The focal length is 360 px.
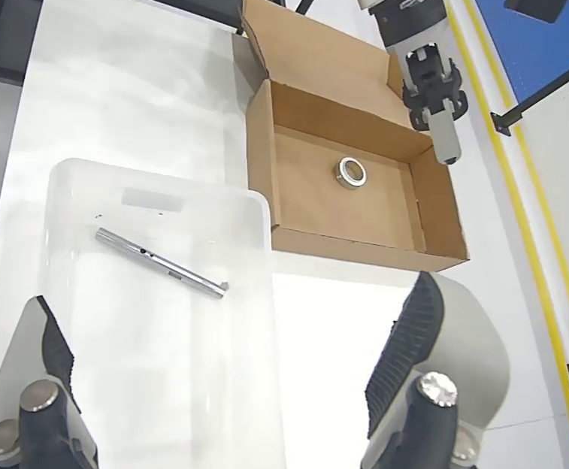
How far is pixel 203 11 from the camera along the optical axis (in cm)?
90.7

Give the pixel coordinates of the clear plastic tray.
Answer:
(74, 177)

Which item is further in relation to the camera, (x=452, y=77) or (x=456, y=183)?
(x=456, y=183)

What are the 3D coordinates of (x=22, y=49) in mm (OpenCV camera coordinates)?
(-828, -581, 1052)

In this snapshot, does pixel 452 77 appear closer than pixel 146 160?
Yes

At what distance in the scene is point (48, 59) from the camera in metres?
0.416

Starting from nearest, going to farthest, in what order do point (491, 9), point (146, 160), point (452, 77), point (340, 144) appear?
point (452, 77)
point (146, 160)
point (340, 144)
point (491, 9)

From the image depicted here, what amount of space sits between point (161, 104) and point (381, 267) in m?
0.388

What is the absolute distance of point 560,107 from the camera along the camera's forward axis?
86.59 inches

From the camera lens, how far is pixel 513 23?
2.437 metres

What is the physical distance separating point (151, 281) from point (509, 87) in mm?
2738

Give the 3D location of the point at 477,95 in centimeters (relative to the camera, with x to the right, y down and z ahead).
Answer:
(121.6, -86.9, 248.5)

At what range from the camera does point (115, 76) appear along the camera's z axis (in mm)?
456

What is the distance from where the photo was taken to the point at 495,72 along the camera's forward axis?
251.2 cm

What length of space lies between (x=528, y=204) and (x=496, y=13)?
4.339 ft

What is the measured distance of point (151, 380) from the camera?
0.336 meters

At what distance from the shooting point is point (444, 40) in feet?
1.127

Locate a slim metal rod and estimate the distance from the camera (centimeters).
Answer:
[162,262], 38.3 centimeters

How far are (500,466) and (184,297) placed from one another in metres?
1.606

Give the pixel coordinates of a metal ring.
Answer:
(353, 171)
